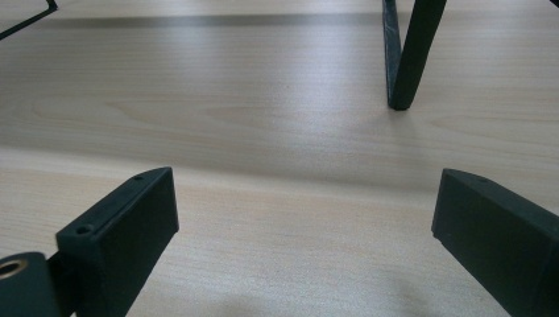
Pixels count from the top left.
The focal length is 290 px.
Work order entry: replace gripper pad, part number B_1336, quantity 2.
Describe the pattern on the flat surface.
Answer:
Faint wood grain
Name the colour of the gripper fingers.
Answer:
Dark, nearly black
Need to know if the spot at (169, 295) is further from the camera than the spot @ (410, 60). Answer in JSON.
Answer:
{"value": false}
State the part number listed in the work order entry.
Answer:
The part number is B_1336.
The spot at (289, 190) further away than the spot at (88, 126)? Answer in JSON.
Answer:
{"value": false}
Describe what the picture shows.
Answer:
Two gripper fingers reach in over a smooth, empty stretch of surface, with parts of thin dark objects visible along the top edge.
